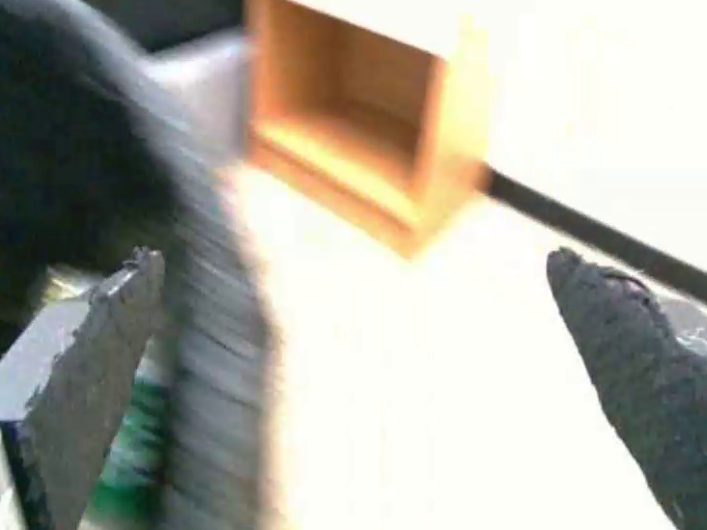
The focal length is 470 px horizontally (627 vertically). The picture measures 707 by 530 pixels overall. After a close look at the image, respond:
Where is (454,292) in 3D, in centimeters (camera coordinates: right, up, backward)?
(16.6, -3.5, -79.7)

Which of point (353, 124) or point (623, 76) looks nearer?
point (623, 76)

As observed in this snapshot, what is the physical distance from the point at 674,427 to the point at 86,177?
24.0 centimetres

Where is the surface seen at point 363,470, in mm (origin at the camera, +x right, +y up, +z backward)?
(10, -177, -540)

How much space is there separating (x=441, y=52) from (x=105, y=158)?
57.4 cm

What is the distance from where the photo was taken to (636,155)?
88.0 centimetres

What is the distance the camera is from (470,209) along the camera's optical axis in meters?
0.99

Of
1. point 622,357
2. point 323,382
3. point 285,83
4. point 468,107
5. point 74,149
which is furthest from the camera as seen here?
point 285,83

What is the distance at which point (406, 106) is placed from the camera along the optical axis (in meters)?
1.09

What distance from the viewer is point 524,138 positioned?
983 mm

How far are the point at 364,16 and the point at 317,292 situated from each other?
0.34 metres

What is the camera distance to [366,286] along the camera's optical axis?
30.36 inches

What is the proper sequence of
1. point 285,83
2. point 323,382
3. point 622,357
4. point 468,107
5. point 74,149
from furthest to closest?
point 285,83, point 468,107, point 323,382, point 74,149, point 622,357

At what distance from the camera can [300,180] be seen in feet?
3.06

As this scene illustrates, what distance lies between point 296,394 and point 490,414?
255 mm

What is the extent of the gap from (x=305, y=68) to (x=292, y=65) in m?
0.05

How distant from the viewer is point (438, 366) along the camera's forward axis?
0.67 meters

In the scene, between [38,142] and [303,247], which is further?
[303,247]

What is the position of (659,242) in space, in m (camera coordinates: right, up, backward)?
(0.557, 0.030, -0.900)

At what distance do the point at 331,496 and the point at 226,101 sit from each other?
619mm

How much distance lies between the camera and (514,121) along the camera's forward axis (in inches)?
38.75

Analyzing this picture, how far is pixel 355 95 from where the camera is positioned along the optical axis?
3.782ft

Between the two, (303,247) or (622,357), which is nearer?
(622,357)
